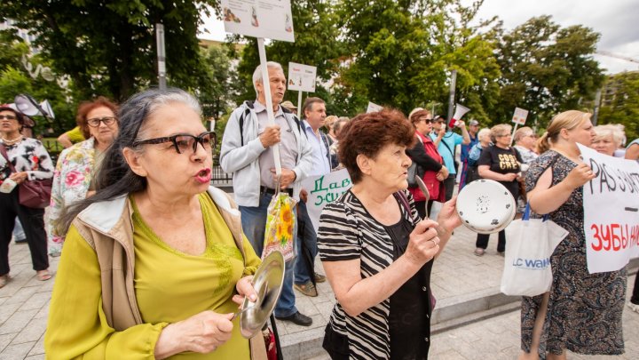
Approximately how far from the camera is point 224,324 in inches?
43.9

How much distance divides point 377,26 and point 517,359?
17107 mm

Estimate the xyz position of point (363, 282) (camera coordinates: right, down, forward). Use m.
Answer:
(0.21, 0.49, 1.51)

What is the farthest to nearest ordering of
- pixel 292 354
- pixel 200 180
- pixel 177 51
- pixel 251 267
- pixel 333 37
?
pixel 333 37 > pixel 177 51 > pixel 292 354 > pixel 251 267 > pixel 200 180

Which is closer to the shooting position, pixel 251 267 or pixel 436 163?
pixel 251 267

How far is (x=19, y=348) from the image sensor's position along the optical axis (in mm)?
2857

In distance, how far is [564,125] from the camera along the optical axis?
2.49m

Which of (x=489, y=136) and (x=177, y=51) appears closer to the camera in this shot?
(x=489, y=136)

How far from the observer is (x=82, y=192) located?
2.85m

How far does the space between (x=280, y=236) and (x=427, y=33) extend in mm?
16515

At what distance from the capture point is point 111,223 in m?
1.17

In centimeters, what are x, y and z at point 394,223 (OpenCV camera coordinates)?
(43, 25, 184)

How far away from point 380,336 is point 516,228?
140cm

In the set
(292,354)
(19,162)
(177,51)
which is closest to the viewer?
(292,354)

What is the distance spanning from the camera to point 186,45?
11156 mm

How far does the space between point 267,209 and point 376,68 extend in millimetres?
15762

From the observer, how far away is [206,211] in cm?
158

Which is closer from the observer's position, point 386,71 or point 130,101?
point 130,101

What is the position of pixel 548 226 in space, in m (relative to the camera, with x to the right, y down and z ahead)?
(1.71, 0.34, 2.37)

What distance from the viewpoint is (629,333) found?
11.4 ft

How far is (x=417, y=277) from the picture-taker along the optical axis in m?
1.72

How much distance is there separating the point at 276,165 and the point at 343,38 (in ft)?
56.7

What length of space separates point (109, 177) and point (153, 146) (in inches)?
13.0
